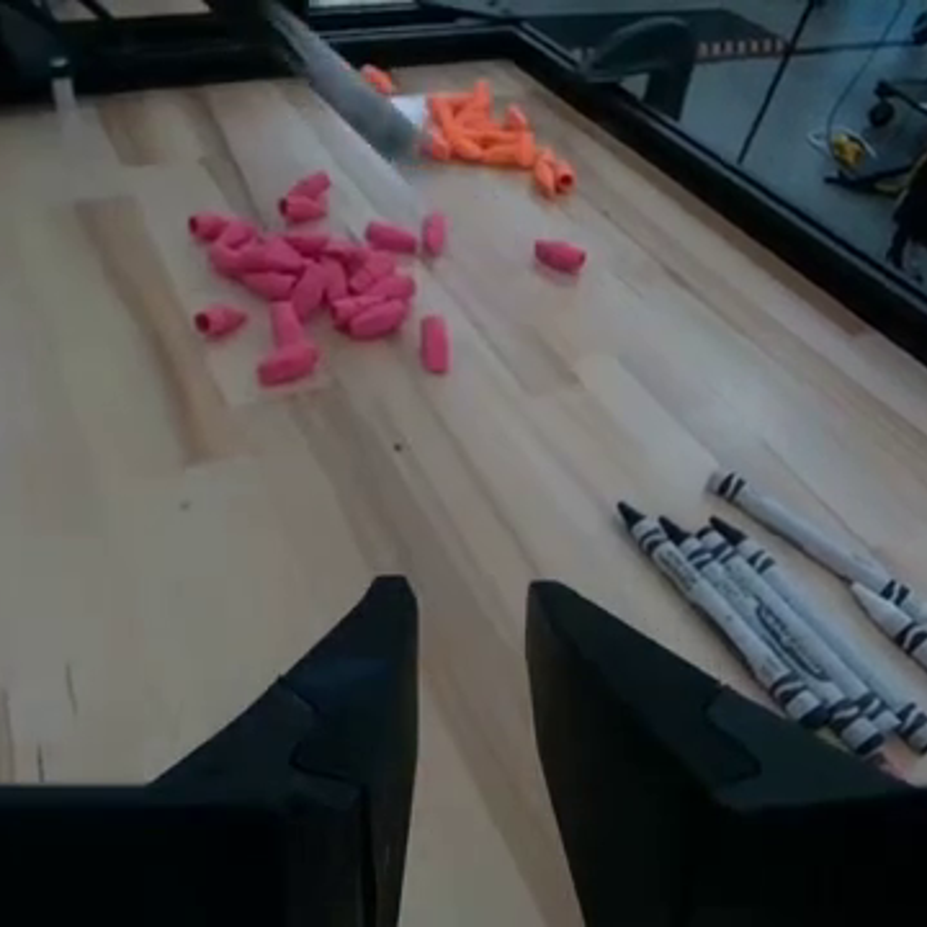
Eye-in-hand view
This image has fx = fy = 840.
required lateral move for the grey crayon at (x=851, y=565): right
the grey crayon at (x=851, y=565) forward separation from fingertips along the gripper's axis: 0.147 m
